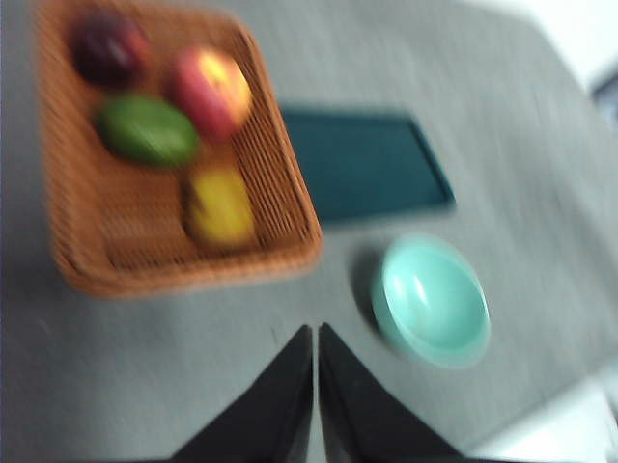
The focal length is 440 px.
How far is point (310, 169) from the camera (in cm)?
49.1
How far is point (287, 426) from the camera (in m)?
0.079
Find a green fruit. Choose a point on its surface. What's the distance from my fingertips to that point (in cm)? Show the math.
Where the fingertips would meet: pixel (319, 337), depth ≈ 12.3 cm
Green fruit: pixel (148, 130), depth ≈ 35.9 cm
Ahead = object depth - fingertip depth = 35.9 - 12.3 = 23.6 cm
Right of the fingertips ≈ -13.8 cm
Down from the fingertips ≈ -11.2 cm
Straight-line distance = √(ahead² + right² + down²) = √(23.6² + (-13.8)² + (-11.2)²) = 29.5 cm
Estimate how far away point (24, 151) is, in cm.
36.2
